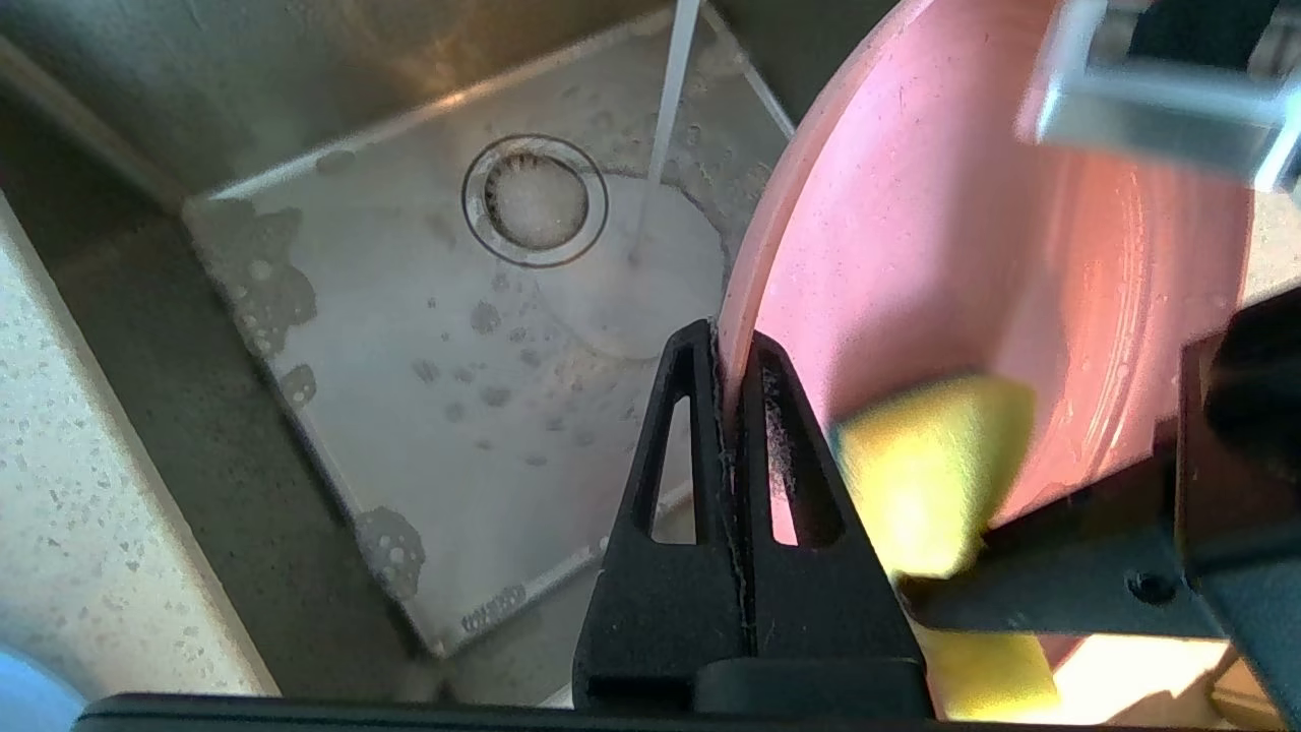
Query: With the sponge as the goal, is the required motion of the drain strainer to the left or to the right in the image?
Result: Right.
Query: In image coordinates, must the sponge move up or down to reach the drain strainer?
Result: Up.
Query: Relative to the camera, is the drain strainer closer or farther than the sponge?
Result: Farther.
